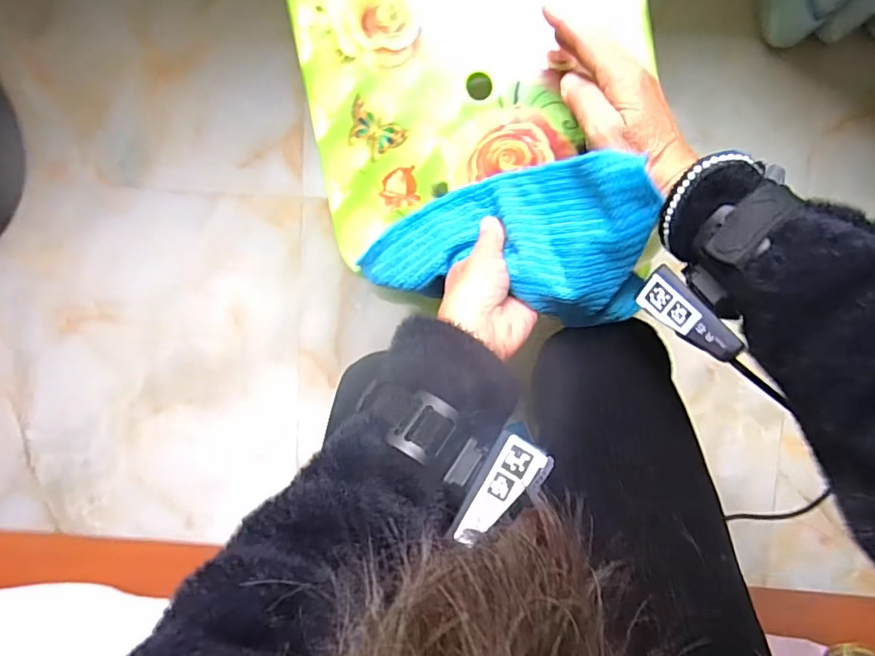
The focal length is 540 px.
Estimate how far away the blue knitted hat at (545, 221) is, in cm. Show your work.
Endpoints: (364, 251), (638, 311)
True span ≈ 20.4 cm
Span in the image = √((638 − 364)² + (311 − 251)²) = 280 px
Distance from the camera = focal length × true span / span in the image = 540 × 20.4 / 280 = 39.3 cm
